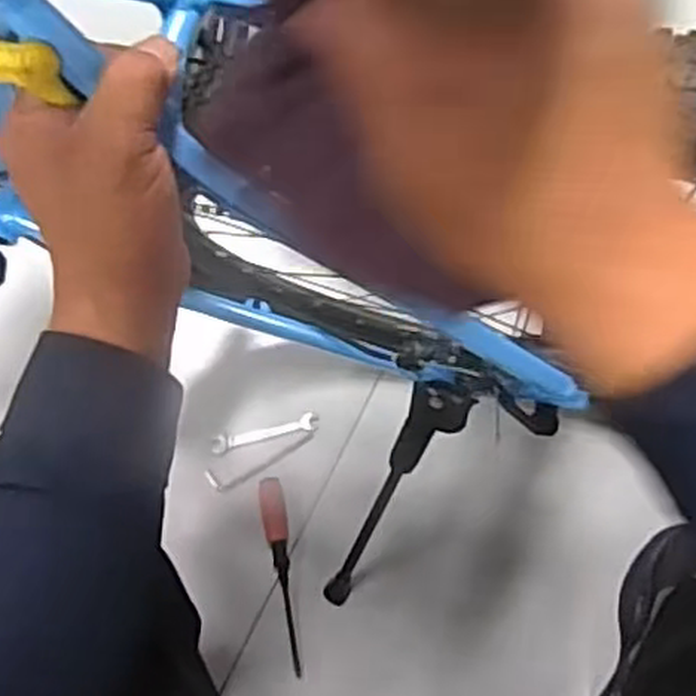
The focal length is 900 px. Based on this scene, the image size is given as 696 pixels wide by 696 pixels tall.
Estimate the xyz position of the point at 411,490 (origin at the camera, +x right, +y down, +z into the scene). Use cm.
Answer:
(6.5, 15.2, 94.7)

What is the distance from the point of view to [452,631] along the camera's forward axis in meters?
0.926

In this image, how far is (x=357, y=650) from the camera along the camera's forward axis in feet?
2.961

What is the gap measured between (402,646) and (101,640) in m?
0.583

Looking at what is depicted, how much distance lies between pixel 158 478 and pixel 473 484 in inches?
23.51

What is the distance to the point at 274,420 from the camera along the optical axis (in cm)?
97.7

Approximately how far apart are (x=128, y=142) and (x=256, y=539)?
62.9cm

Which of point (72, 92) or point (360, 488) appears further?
point (360, 488)

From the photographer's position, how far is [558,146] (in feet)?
0.848

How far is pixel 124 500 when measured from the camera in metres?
0.399

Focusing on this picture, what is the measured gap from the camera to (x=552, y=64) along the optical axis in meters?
0.254

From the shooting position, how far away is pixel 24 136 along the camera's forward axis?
0.372 meters

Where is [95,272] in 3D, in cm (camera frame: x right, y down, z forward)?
(-10.5, -3.0, 37.0)

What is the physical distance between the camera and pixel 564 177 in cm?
25.9

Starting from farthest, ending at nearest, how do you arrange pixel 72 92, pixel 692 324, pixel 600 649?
1. pixel 600 649
2. pixel 72 92
3. pixel 692 324

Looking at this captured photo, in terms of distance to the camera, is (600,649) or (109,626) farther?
(600,649)

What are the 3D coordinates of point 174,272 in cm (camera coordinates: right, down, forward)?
(-7.8, -3.3, 40.3)

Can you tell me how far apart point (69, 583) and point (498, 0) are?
0.286 meters

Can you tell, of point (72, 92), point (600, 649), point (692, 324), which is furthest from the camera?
point (600, 649)

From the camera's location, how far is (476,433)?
3.162 ft

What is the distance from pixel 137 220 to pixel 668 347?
0.211 m

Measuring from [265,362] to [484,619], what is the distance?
360 mm
